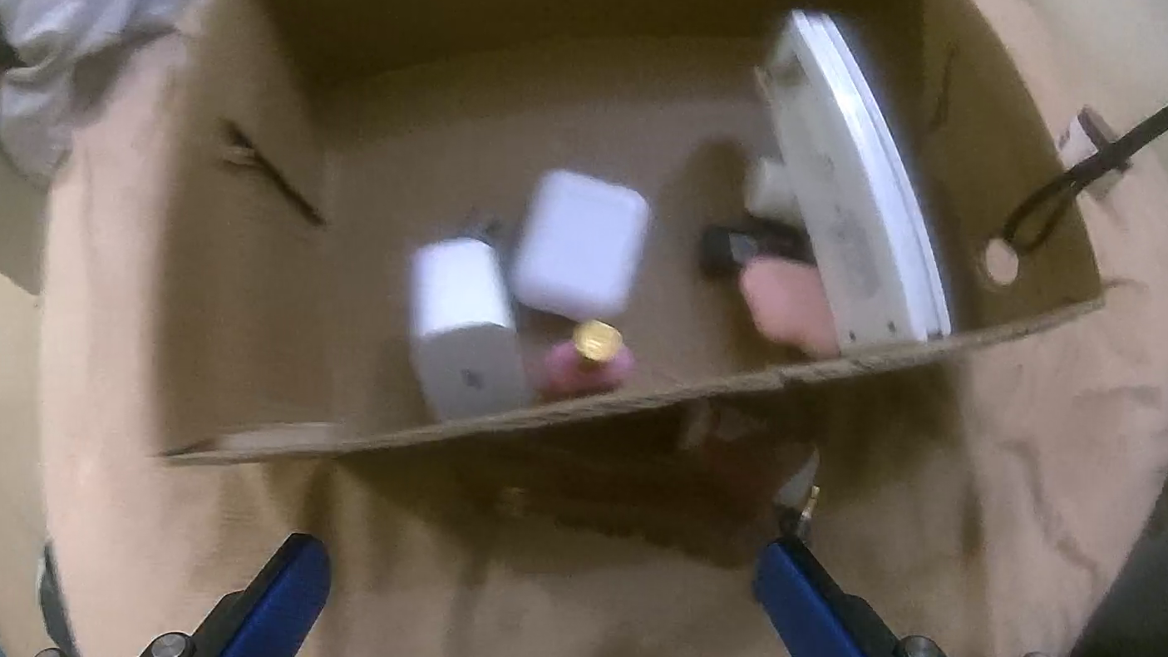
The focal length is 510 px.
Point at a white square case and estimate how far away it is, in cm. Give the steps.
Location: (580, 243)
Endpoints: (523, 230), (638, 265)
Size in pixels = √((638 − 523)² + (265 − 230)²) = 120 px
Real size ≈ 4.2 cm
Distance from the camera = focal length × real size / size in pixels = 510 × 4.2 / 120 = 17.9 cm
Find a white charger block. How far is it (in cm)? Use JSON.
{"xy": [464, 330], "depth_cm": 13.2}
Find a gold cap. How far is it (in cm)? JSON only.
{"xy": [593, 355], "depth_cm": 12.5}
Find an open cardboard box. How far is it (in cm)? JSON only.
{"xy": [285, 31], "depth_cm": 14.9}
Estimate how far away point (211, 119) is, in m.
0.10
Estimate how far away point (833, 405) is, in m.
0.17
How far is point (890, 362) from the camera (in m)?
0.09
